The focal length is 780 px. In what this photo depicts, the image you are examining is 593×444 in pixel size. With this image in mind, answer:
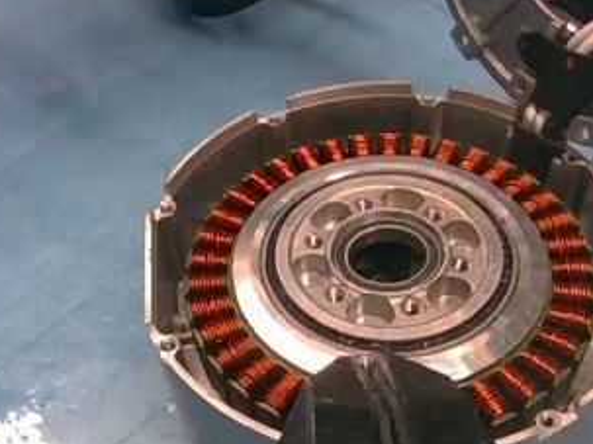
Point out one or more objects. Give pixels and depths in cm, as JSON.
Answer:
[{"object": "housing", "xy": [396, 266], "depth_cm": 15.5}]

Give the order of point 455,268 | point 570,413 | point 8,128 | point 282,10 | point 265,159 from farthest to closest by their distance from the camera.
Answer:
point 282,10
point 8,128
point 265,159
point 455,268
point 570,413

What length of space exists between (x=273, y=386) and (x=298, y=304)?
0.016m

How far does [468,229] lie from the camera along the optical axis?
0.510 ft

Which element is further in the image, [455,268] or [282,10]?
[282,10]

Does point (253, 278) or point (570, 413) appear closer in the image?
point (570, 413)

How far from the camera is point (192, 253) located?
0.159 m

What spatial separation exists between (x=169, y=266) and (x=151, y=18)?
13.8 centimetres

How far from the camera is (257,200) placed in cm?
16.8

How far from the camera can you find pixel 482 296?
142 mm

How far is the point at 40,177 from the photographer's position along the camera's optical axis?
0.214 metres

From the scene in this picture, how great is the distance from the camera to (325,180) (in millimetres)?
167

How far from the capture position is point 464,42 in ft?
0.584

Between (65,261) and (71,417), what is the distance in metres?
0.046

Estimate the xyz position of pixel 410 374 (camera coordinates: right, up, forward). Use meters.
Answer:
(0.013, -0.018, 0.089)

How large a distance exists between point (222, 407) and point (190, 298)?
3.3cm

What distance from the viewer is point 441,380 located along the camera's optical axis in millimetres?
88

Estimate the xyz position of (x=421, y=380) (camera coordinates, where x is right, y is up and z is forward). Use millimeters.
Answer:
(14, -18, 87)
